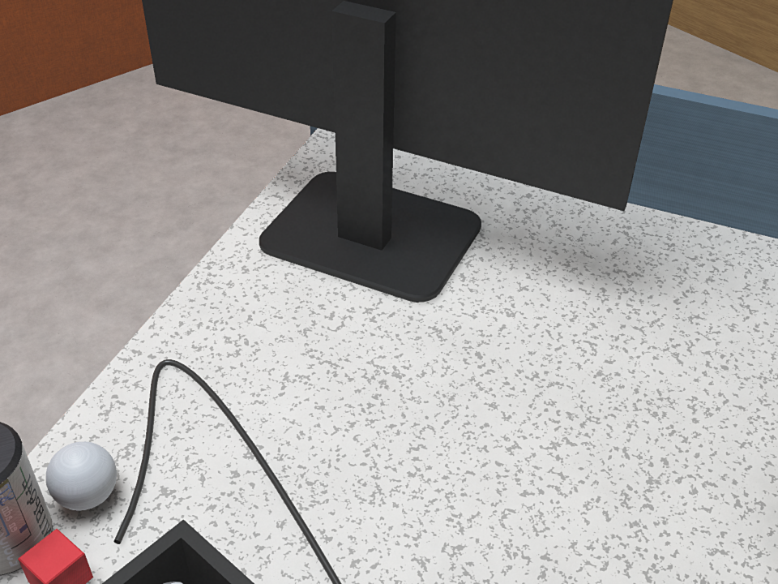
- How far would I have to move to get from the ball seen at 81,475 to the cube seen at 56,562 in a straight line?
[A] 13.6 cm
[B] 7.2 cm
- B
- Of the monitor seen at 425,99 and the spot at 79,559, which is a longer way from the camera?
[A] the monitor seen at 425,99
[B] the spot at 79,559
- A
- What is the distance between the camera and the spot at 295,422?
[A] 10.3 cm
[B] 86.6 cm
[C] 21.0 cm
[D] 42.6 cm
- B
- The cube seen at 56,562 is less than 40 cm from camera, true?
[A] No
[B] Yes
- A
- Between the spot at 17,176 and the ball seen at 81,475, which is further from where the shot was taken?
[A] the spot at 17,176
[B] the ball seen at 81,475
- A
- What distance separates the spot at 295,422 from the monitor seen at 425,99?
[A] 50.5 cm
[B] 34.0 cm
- B
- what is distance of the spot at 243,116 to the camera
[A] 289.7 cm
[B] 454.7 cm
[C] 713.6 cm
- A
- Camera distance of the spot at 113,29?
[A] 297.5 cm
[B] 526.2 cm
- A
